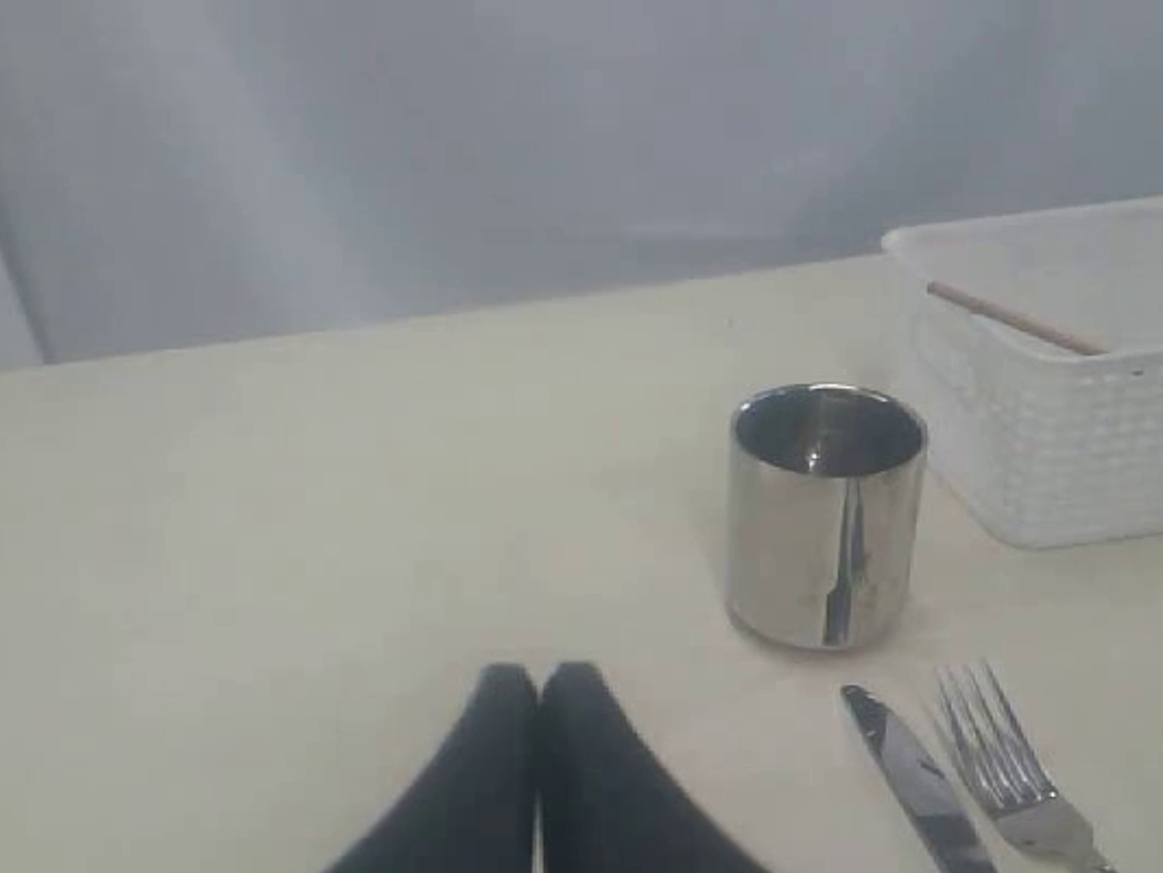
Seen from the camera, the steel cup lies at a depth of 36.1 cm.
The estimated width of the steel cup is 6.4 cm.
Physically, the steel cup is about 10.2 cm in length.
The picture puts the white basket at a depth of 39.6 cm.
